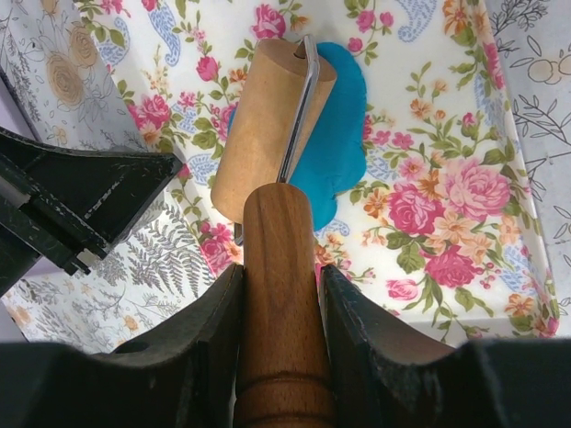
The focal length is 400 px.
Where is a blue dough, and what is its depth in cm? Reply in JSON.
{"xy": [328, 174], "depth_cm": 23.0}
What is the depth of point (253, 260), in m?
0.136
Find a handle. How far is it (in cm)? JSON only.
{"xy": [285, 404], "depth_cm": 9.9}
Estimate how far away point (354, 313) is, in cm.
9.5
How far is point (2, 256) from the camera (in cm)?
20.2
